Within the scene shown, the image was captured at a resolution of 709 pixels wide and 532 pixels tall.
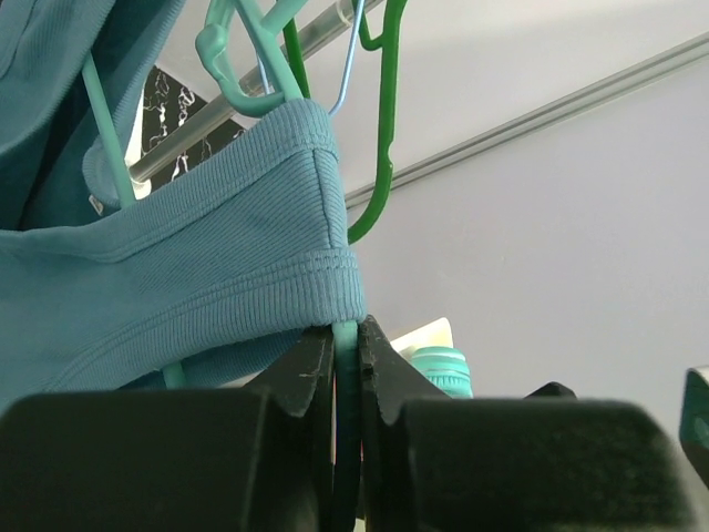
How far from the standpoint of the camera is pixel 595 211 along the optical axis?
2.462ft

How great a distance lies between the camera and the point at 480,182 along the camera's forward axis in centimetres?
89.4

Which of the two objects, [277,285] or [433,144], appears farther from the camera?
[433,144]

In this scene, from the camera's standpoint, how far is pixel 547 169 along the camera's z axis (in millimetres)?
817

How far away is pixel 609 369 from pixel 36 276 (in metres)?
0.748

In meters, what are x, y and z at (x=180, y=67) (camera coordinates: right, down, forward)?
(-0.284, -0.327, 0.690)

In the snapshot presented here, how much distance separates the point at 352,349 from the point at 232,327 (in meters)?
0.040

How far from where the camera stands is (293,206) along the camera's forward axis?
131 millimetres

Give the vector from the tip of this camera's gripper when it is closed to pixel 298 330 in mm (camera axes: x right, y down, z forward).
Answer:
(-17, 0, -10)

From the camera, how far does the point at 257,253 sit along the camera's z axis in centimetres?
13.4

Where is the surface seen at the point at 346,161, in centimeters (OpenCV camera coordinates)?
(-2.2, -23.9, 95.1)

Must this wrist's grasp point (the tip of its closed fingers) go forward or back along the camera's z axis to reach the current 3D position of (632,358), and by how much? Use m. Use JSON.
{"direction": "forward", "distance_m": 0.516}

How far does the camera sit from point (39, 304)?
0.180 m

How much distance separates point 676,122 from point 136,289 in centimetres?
86.5

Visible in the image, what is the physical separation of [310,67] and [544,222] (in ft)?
1.634

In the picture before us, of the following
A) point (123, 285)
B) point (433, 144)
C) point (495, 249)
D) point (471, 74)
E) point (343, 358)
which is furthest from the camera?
point (433, 144)

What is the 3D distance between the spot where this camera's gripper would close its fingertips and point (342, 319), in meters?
0.029

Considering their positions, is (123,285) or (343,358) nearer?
(343,358)

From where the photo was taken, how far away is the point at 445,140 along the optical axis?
2.963ft

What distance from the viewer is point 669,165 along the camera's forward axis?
0.702 m

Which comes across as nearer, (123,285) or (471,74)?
(123,285)

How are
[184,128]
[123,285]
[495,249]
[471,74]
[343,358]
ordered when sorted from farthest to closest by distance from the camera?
[495,249] > [471,74] > [184,128] > [123,285] > [343,358]

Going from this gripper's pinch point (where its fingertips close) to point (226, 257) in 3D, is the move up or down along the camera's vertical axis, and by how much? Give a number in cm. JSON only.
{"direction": "up", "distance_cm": 2.3}

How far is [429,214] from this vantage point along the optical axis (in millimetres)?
946

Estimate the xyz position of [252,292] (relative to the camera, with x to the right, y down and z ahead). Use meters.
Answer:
(-0.032, 0.007, 0.131)

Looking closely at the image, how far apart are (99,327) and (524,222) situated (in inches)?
30.96

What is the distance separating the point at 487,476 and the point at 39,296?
20.5 cm
